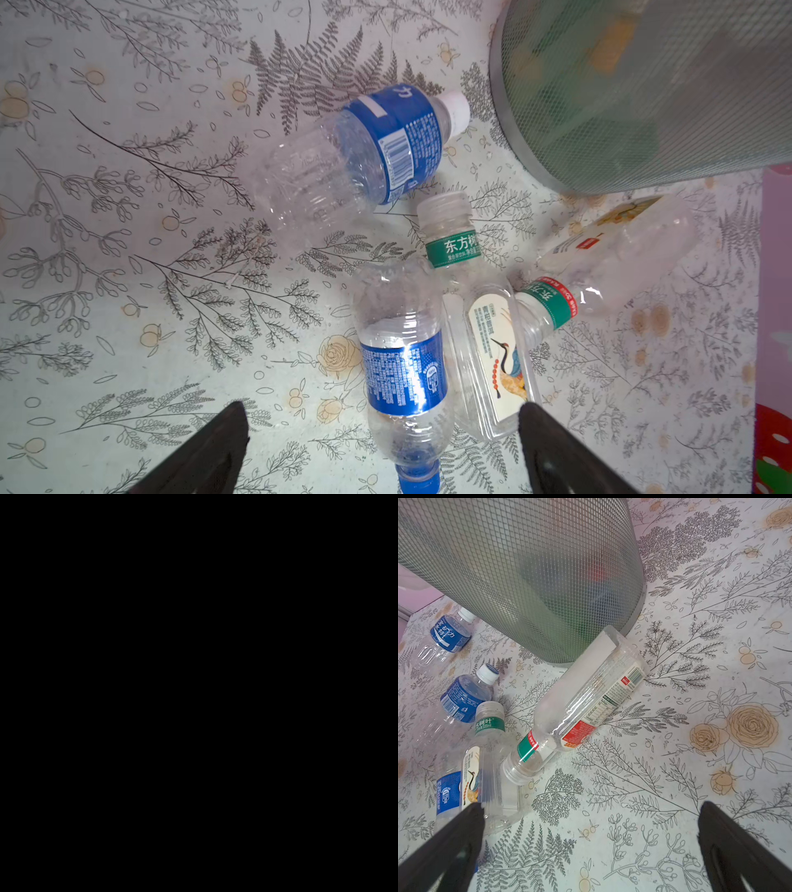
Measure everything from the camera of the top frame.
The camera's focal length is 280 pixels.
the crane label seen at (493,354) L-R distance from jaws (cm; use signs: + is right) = 7.5
